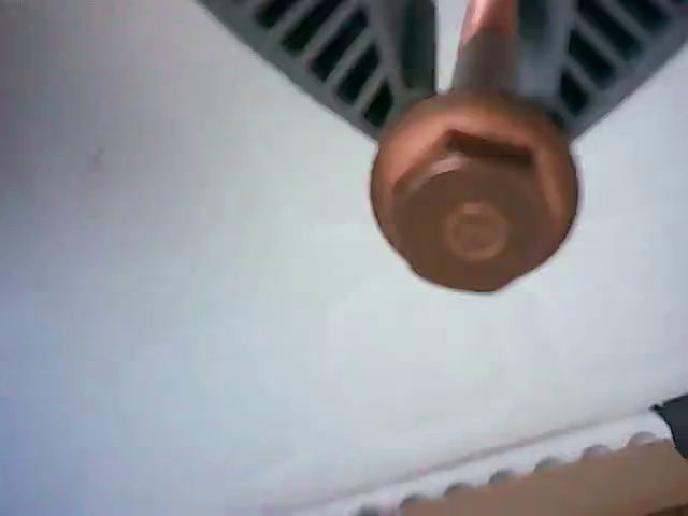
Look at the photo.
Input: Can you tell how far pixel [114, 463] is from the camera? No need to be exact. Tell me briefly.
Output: About 12 inches from the camera.
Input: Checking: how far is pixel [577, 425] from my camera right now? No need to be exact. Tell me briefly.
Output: Around 12 inches.
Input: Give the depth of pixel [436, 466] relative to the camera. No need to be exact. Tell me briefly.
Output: About 12 inches.
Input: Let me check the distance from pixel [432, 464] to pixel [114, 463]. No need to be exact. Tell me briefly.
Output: Approximately 8 inches.
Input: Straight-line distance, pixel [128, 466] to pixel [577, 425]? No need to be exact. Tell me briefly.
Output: About 11 inches.
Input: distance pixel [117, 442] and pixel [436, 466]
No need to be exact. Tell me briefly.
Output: Close to 8 inches.
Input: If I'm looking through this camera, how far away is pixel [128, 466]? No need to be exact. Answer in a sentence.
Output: I'd say 12 inches.
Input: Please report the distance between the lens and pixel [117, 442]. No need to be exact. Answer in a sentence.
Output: I'd say 12 inches.
